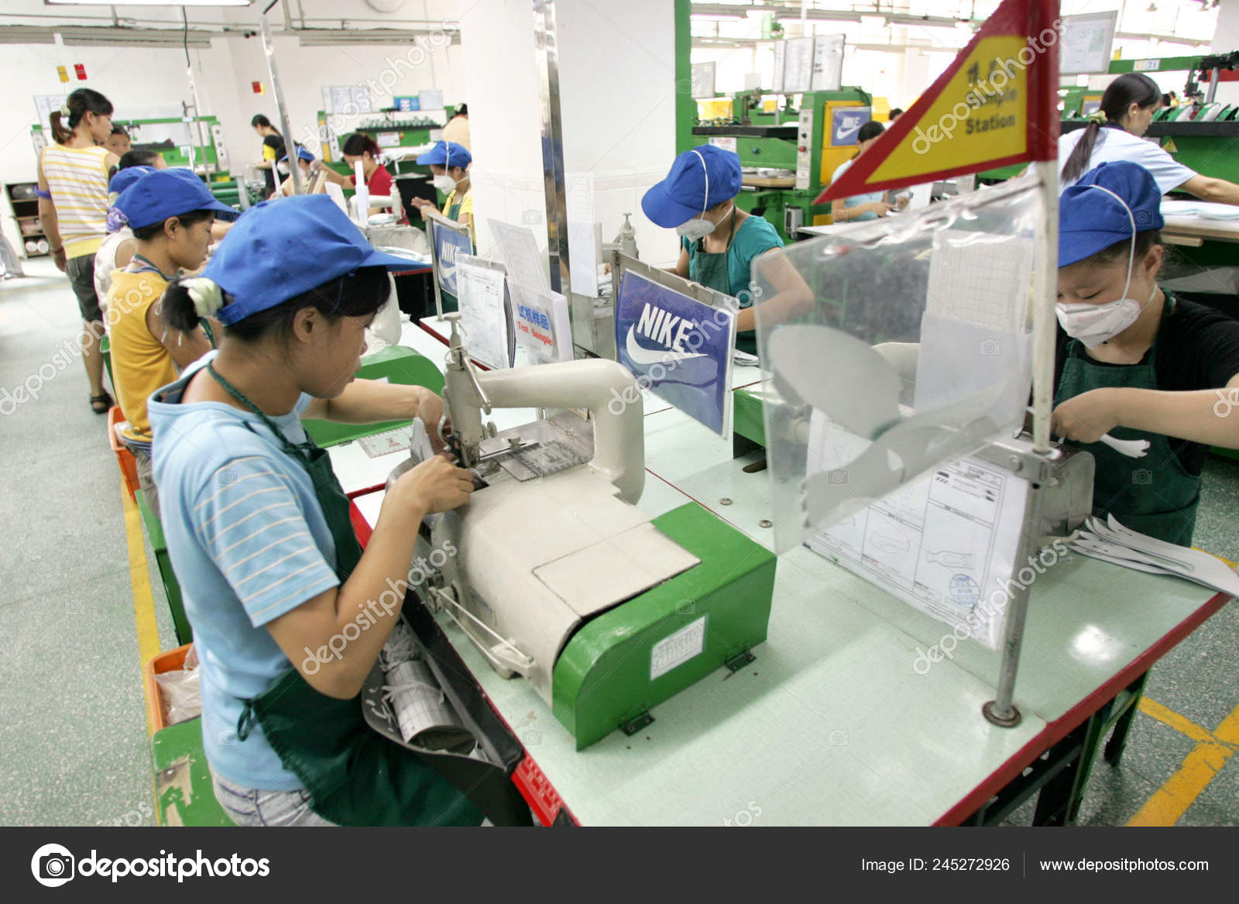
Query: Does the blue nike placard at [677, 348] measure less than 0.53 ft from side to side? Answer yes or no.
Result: No.
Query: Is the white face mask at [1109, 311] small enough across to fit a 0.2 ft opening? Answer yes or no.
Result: No.
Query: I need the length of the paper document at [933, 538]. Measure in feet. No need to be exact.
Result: 1
